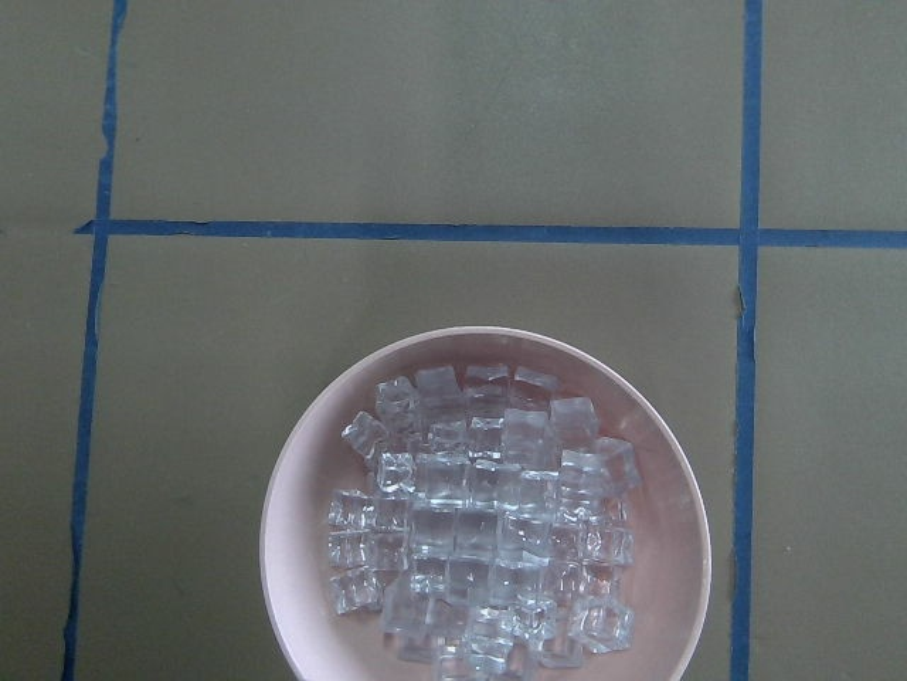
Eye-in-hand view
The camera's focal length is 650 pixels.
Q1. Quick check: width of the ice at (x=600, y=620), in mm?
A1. The ice at (x=600, y=620): about 30 mm.

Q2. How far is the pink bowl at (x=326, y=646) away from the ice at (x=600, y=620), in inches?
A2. Approximately 5.5 in.

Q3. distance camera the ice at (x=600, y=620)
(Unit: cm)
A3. Approximately 33.6 cm.

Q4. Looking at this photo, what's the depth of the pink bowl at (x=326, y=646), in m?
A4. Maybe 0.327 m.

